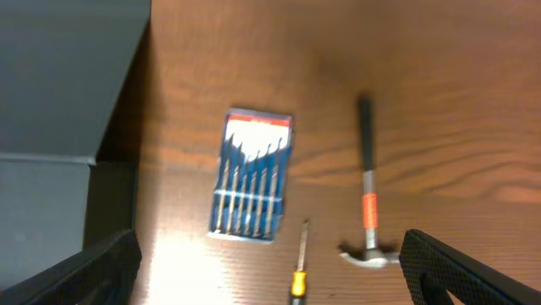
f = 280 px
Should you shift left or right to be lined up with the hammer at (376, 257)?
Right

